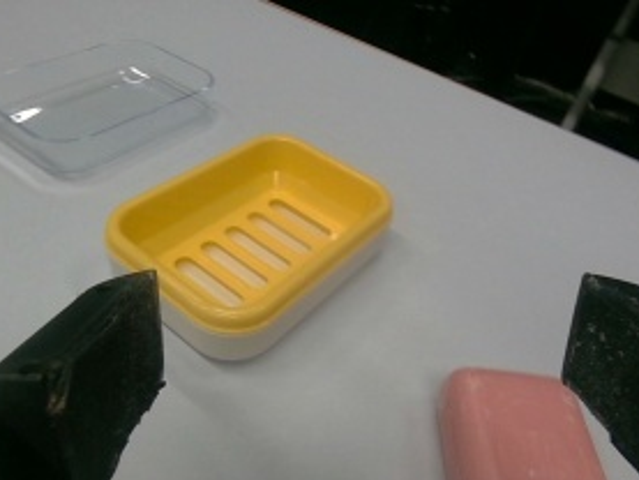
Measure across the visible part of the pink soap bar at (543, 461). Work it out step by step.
Physical size ~ 5.4 cm
Edge pixels: (446, 461), (598, 461)
Size in the image = 598 - 446 = 152 px
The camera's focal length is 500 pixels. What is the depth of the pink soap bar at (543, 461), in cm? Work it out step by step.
Depth = focal length * physical size / size in the image = 500 * 5.4 / 152 = 17.8 cm
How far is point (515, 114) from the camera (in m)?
0.433
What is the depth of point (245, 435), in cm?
20.1
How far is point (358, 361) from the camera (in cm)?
23.3
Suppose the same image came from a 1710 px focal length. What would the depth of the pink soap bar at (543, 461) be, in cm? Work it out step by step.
Depth = focal length * physical size / size in the image = 1710 * 5.4 / 152 = 60.8 cm
